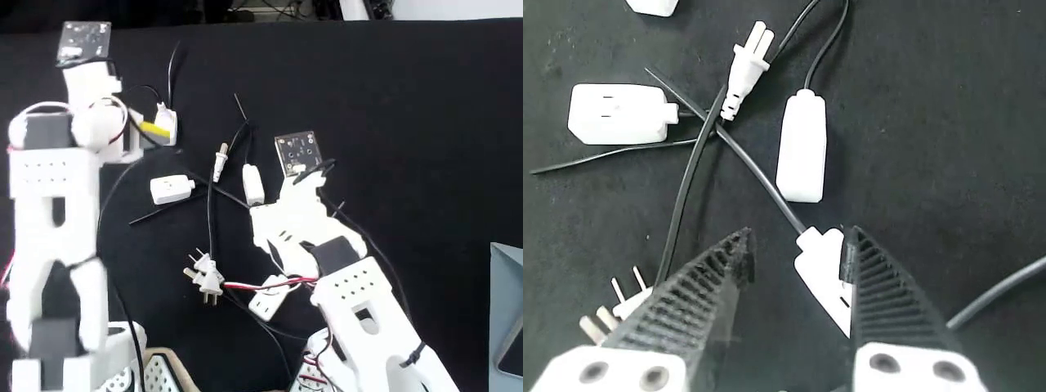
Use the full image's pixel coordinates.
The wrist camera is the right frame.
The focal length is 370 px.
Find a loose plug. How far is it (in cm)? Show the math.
Position in the image: (745, 69)
Opposite edges: (742, 102), (758, 22)
Span in pixels = √((758 - 742)² + (102 - 22)²) = 82 px
Physical span ≈ 4.4 cm
Distance = focal length × physical span / span in pixels = 370 × 4.4 / 82 = 19.9 cm
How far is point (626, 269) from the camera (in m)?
0.207
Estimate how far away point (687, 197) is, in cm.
20.8
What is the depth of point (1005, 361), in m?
0.165
